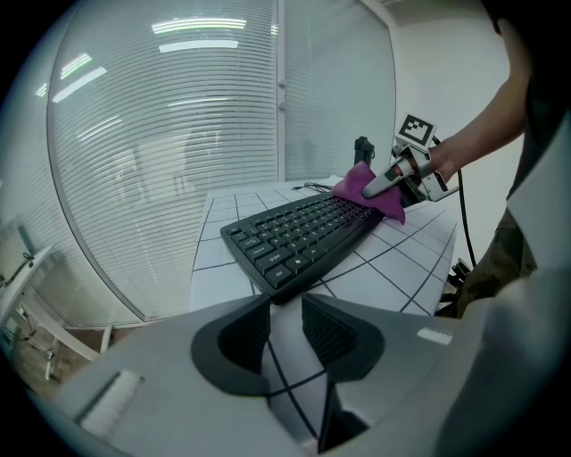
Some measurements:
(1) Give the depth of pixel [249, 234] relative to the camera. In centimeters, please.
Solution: 17.3 centimeters
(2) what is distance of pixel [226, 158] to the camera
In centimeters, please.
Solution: 48.7 centimeters
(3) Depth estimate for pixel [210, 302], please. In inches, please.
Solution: 4.3 inches
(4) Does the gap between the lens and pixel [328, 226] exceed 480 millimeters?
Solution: No
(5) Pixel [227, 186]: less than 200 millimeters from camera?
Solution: No
